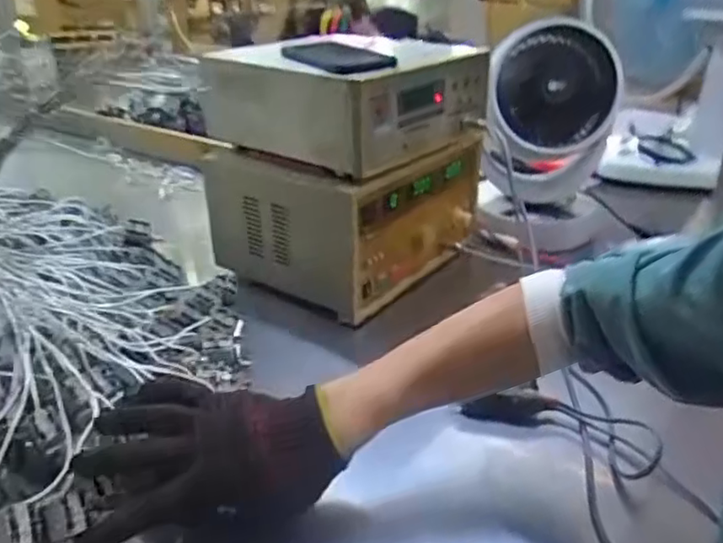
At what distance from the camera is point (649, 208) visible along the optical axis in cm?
119.5

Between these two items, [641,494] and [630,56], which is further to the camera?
[630,56]

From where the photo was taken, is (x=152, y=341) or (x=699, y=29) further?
(x=699, y=29)

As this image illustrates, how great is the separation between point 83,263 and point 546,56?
0.761m

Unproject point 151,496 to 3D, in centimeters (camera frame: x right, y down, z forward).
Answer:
(-15.8, 16.9, 47.5)

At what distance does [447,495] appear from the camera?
573 millimetres

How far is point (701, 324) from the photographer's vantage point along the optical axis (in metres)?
0.368

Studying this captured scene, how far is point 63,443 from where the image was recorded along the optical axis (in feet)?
1.772

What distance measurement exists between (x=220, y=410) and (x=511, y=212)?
0.637 meters

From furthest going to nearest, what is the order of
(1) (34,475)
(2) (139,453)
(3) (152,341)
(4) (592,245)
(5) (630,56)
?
1. (5) (630,56)
2. (4) (592,245)
3. (3) (152,341)
4. (1) (34,475)
5. (2) (139,453)

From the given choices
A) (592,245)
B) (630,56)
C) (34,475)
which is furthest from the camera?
(630,56)

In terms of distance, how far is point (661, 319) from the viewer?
39.1cm

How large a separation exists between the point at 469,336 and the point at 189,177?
2.956 ft

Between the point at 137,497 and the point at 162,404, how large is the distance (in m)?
0.075

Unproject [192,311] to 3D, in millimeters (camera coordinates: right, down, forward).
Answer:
(-195, 46, 727)

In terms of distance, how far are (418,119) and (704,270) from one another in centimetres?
45.8

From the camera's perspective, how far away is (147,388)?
21.39 inches

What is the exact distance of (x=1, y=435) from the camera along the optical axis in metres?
0.549

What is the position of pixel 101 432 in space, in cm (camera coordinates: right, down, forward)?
(-20.5, 12.7, 49.9)

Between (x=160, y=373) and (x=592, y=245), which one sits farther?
(x=592, y=245)

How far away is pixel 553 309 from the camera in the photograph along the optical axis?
0.486 meters

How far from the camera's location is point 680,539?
1.842ft

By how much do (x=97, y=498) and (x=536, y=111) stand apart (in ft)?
2.796
